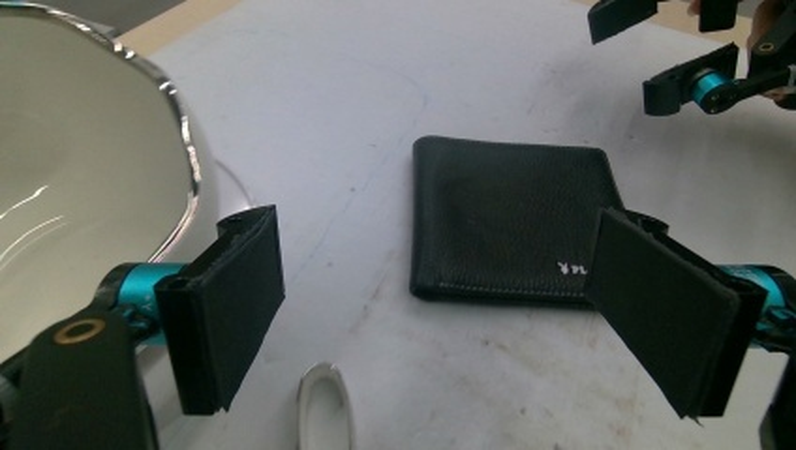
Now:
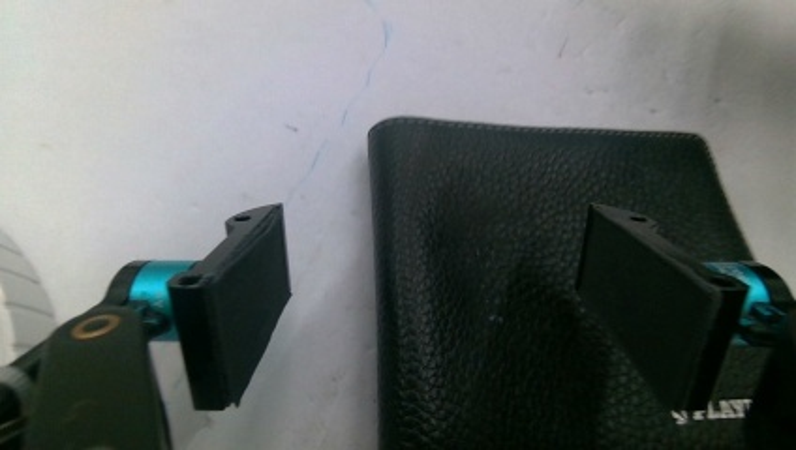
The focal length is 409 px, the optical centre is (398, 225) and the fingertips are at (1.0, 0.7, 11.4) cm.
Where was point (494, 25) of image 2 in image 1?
[490, 96]
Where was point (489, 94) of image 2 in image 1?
[484, 131]
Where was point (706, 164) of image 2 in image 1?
[604, 164]
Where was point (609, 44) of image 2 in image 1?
[561, 106]
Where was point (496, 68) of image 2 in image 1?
[489, 118]
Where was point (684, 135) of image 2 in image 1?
[591, 149]
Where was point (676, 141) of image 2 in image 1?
[585, 151]
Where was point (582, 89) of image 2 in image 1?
[541, 130]
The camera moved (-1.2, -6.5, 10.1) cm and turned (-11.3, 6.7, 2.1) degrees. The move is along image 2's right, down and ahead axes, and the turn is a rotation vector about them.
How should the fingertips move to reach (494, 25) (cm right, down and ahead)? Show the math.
Same point in image 1: (490, 96)
Lens distortion: small
With the camera's turn undone = (490, 96) rotated by (11.3, -6.7, -2.1) degrees = (440, 1)
Shift in x = 440 - 494 = -54 px
Pixels from centre = 440 - 398 = 42 px
Depth = (focal length * move right - pixels from centre * move ahead) / shift = (409 * (-1.2) - 42 * 10.1) / (-54) = (-490.8 - 424.2) / (-54) = -915 / (-54) = 16.9 cm
Right of the camera = (x - centre x) * depth / focal length = (494 - 398) * 16.9 / 409 = 4.0 cm
Down from the camera = (y - centre y) * depth / focal length = (25 - 225) * 16.9 / 409 = -8.3 cm
Offset = (right, down, depth) - fingertips = (4.0, -8.3, 16.9) - (1.0, 0.7, 11.4) = (3.0, -9.0, 5.5) cm
Between the fingers? no
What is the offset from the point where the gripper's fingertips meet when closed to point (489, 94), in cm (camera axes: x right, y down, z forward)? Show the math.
Same point in image 1: (484, 131)
Lens distortion: small
With the camera's turn undone = (484, 131) rotated by (11.3, -6.7, -2.1) degrees = (434, 41)
Shift in x = 434 - 489 = -55 px
Pixels from centre = 434 - 398 = 36 px
Depth = (focal length * move right - pixels from centre * move ahead) / shift = (409 * (-1.2) - 36 * 10.1) / (-55) = (-490.8 - 363.6) / (-55) = -854.4 / (-55) = 15.5 cm
Right of the camera = (x - centre x) * depth / focal length = (489 - 398) * 15.5 / 409 = 3.4 cm
Down from the camera = (y - centre y) * depth / focal length = (94 - 225) * 15.5 / 409 = -5.0 cm
Offset = (right, down, depth) - fingertips = (3.4, -5.0, 15.5) - (1.0, 0.7, 11.4) = (2.4, -5.7, 4.1) cm
Between the fingers? no
